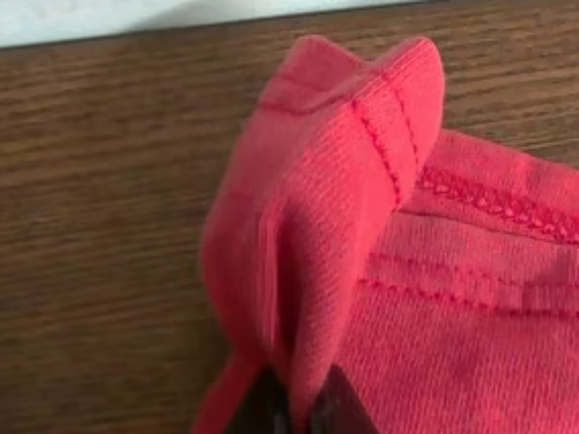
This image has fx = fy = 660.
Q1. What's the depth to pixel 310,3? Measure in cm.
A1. I'd estimate 13.4 centimetres.

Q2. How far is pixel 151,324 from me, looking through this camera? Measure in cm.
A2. Close to 11.9 centimetres.

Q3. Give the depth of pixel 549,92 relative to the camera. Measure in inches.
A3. Estimated at 5.2 inches.

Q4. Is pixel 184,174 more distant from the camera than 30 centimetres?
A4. No

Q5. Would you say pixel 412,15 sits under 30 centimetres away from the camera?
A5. Yes

